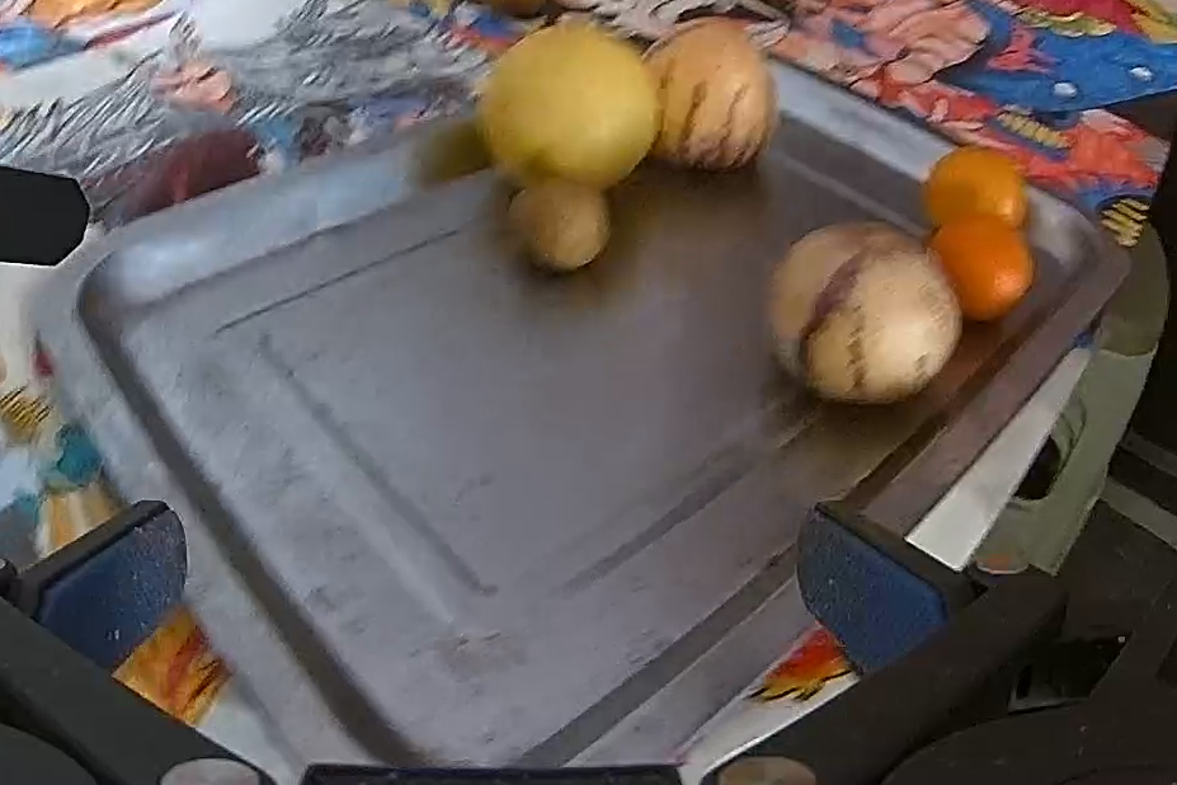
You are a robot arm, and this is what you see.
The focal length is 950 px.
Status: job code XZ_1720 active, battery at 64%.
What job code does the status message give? The job code is XZ_1720.
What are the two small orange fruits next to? They are next to a round, pale fruit with dark stripes.
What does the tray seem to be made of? The tray seems to be made of metal.
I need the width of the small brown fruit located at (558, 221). 3.1 cm.
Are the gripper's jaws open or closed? The gripper's jaws are open.
